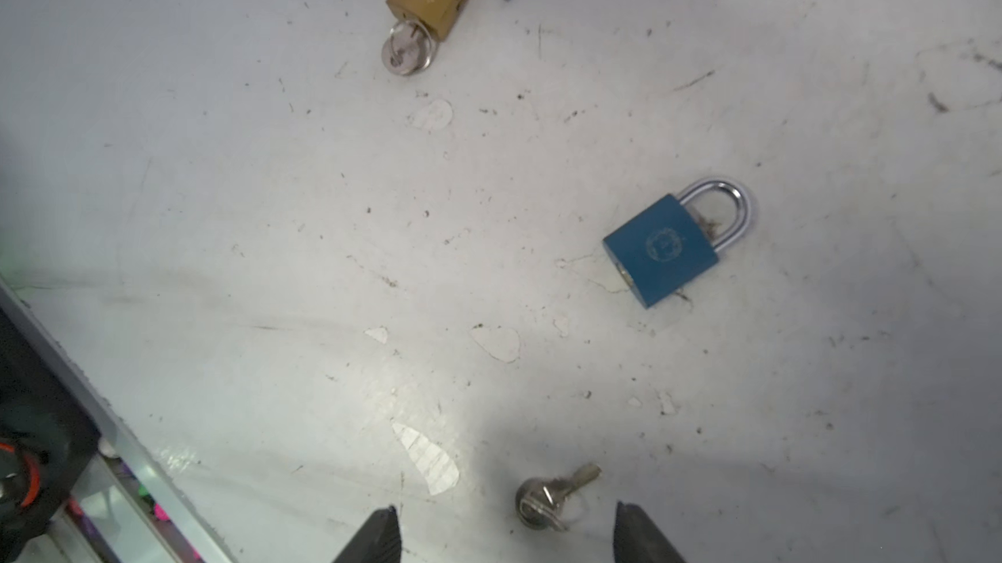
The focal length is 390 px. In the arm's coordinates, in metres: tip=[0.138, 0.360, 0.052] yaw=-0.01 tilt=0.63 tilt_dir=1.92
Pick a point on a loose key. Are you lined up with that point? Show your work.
Loose key: pixel (545, 501)
Where the gripper would land if lowered vertically: (524, 481)
Error right in the picture ≈ 0.007 m
Error up in the picture ≈ -0.005 m
Picture right, in the arm's axes = (cos(yaw), sin(yaw)) = (cos(-0.01), sin(-0.01)) = (1.000, -0.010)
Picture up, in the arm's axes = (-sin(yaw), cos(yaw)) = (0.010, 1.000)
Move = error right × picture right + error up × picture up = 0.007 × (1.000, -0.010) + (-0.005) × (0.010, 1.000) = (0.007, -0.005) m
Goal = tip + move = (0.138, 0.360) + (0.007, -0.005) = (0.145, 0.355) m
Length of the move = √(0.007² + (-0.005)²) = 0.009 m
Lined up (within 0.02 m)? 0.009 < 0.02, so yes
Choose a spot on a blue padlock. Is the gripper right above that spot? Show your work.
Blue padlock: pixel (662, 249)
Where the gripper would land if lowered vertically: (524, 481)
Error right in the picture ≈ 0.044 m
Error up in the picture ≈ 0.068 m
Picture right, in the arm's axes = (cos(yaw), sin(yaw)) = (cos(-0.01), sin(-0.01)) = (1.000, -0.010)
Picture up, in the arm's axes = (-sin(yaw), cos(yaw)) = (0.010, 1.000)
Move = error right × picture right + error up × picture up = 0.044 × (1.000, -0.010) + 0.068 × (0.010, 1.000) = (0.045, 0.068) m
Goal = tip + move = (0.138, 0.360) + (0.045, 0.068) = (0.183, 0.428) m
Length of the move = √(0.045² + 0.068²) = 0.082 m
Lined up (within 0.02 m)? 0.082 ≥ 0.02, so no
